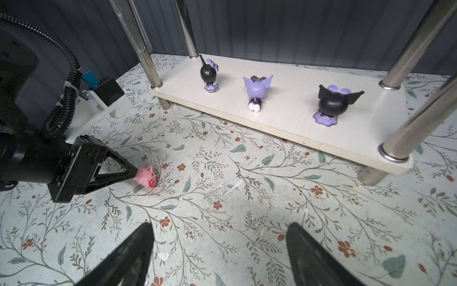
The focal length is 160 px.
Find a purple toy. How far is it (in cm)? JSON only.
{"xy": [257, 85], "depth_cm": 28.5}
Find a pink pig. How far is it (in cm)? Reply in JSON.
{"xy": [146, 178], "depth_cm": 28.3}
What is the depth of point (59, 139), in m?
0.188
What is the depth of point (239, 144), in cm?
33.7
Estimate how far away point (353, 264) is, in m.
0.197
